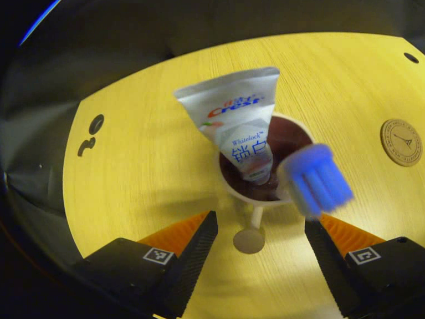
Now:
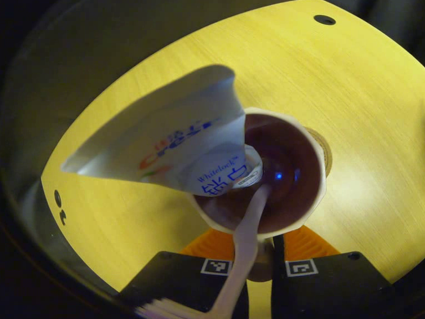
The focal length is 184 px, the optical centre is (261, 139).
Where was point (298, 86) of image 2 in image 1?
[402, 96]
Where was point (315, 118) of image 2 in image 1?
[413, 119]
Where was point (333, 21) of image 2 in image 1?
[417, 60]
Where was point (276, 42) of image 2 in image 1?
[385, 62]
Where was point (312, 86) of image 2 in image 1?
[410, 99]
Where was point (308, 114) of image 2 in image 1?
[409, 115]
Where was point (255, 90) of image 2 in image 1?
[375, 87]
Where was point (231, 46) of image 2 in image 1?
[354, 53]
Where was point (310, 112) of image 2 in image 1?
[409, 115]
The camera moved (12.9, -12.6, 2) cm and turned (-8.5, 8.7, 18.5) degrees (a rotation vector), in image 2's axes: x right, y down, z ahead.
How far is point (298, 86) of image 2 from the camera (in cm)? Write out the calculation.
Match in image 1: (402, 96)
Lens distortion: too large to triangulate
Depth by eye: about 26.8 cm
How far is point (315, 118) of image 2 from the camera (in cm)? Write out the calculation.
Match in image 1: (413, 119)
Lens distortion: too large to triangulate
Depth by eye: about 25.1 cm
